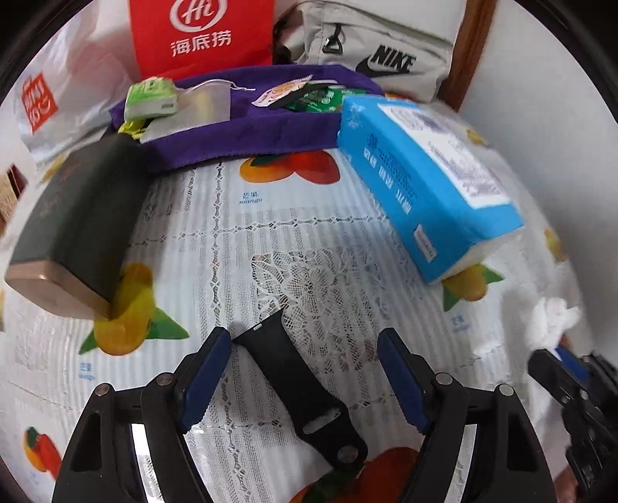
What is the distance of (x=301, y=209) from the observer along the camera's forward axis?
0.547 ft

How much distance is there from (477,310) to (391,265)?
79 mm

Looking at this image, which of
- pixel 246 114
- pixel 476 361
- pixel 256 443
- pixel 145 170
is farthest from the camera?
pixel 246 114

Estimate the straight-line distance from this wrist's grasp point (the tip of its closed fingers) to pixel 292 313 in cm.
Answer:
1.2

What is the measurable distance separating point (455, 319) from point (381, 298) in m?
0.06

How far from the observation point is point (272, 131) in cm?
17.3

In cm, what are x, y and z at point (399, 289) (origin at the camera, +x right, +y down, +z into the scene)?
(6.0, 1.3, 14.3)

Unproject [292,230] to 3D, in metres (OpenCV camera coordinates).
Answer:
(-0.009, -0.026, 0.158)

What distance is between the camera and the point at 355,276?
145 millimetres

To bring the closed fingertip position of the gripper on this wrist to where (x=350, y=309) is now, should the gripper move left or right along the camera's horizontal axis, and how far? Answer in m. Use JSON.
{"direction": "right", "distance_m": 0.026}

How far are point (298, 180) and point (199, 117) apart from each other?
0.382 feet

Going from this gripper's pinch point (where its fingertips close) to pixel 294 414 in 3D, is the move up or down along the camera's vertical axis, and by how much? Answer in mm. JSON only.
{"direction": "down", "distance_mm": 38}

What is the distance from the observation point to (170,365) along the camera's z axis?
0.352ft

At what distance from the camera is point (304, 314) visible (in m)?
0.13

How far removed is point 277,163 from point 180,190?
8.5cm

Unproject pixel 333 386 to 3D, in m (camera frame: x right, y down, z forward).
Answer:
(0.015, 0.061, 0.112)

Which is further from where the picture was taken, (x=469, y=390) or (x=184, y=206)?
(x=184, y=206)

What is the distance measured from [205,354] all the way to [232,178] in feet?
0.46

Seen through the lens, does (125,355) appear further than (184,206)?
No

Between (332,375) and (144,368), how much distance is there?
0.347 feet

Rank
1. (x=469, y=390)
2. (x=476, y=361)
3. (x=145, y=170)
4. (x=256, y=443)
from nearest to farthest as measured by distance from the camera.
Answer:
(x=469, y=390), (x=256, y=443), (x=476, y=361), (x=145, y=170)

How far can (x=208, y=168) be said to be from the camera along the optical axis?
0.18 m

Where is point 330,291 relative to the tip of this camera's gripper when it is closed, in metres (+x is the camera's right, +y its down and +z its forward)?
(0.015, -0.022, 0.008)

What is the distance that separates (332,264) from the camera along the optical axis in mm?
147

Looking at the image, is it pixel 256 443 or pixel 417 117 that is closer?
pixel 256 443

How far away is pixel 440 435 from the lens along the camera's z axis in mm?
45

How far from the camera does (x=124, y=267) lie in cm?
13.2
